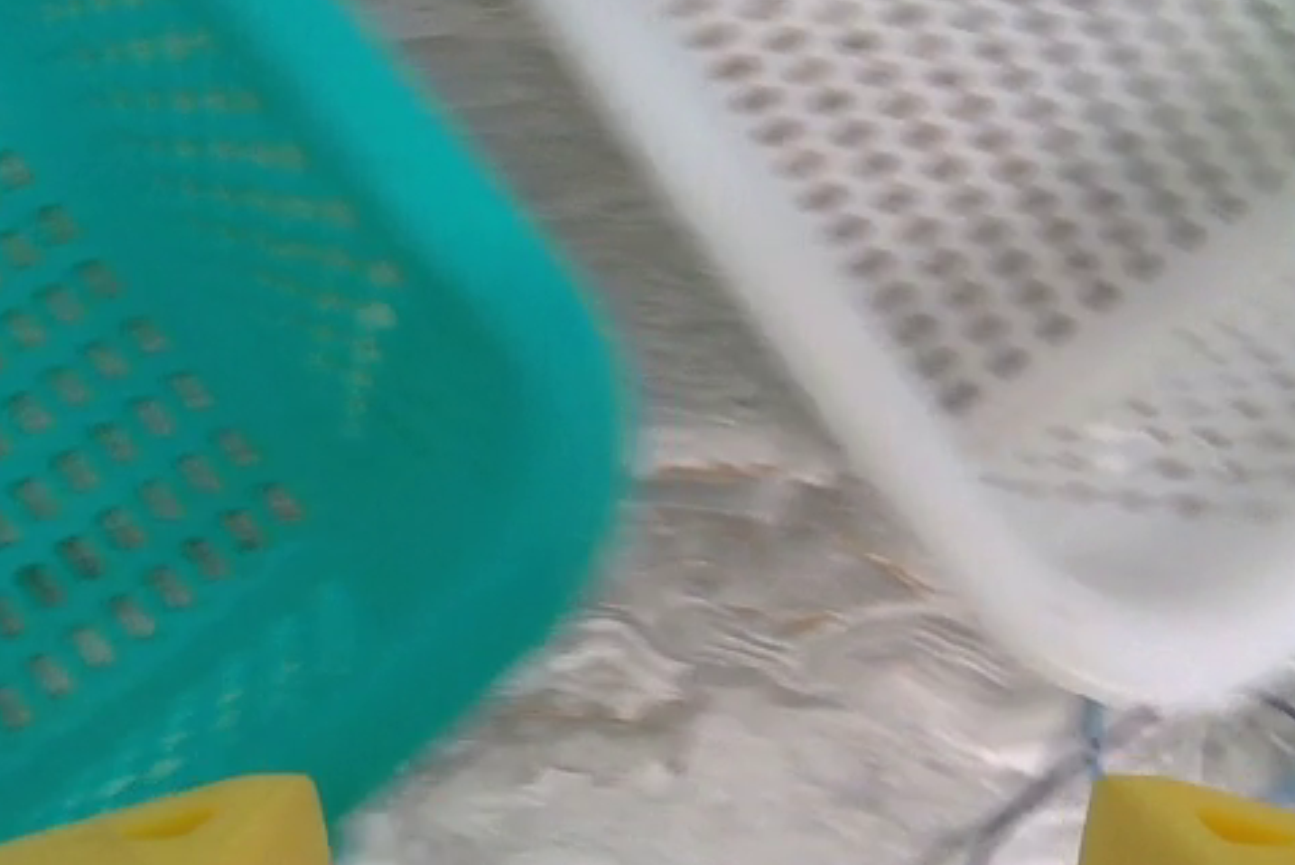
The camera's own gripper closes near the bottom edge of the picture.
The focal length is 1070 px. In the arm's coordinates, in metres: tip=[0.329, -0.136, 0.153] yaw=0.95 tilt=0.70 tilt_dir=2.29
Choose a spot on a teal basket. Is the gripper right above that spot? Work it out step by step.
Teal basket: at (215, 432)
Going straight down, the gripper lands at: (578, 745)
Gap right in the image ≈ -0.077 m
Gap up in the image ≈ 0.063 m
Image right, in the arm's axes = (cos(yaw), sin(yaw)) = (cos(0.95), sin(0.95)) = (0.582, 0.813)
Image up, in the arm's axes = (-sin(yaw), cos(yaw)) = (-0.813, 0.582)
Move = gap right × image right + gap up × image up = -0.077 × (0.582, 0.813) + 0.063 × (-0.813, 0.582) = (-0.096, -0.026) m
Goal = tip + move = (0.329, -0.136) + (-0.096, -0.026) = (0.233, -0.162) m
Distance to move = √((-0.096)² + (-0.026)²) = 0.099 m
Lined up (within 0.02 m)? 0.099 ≥ 0.02, so no
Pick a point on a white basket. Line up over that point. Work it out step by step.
White basket: at (1093, 120)
Going straight down, the gripper lands at: (578, 745)
Gap right in the image ≈ 0.127 m
Gap up in the image ≈ 0.154 m
Image right, in the arm's axes = (cos(yaw), sin(yaw)) = (cos(0.95), sin(0.95)) = (0.582, 0.813)
Image up, in the arm's axes = (-sin(yaw), cos(yaw)) = (-0.813, 0.582)
Move = gap right × image right + gap up × image up = 0.127 × (0.582, 0.813) + 0.154 × (-0.813, 0.582) = (-0.051, 0.193) m
Goal = tip + move = (0.329, -0.136) + (-0.051, 0.193) = (0.278, 0.057) m
Distance to move = √((-0.051)² + 0.193²) = 0.200 m
Lined up already (within 0.02 m)? 0.200 ≥ 0.02, so no
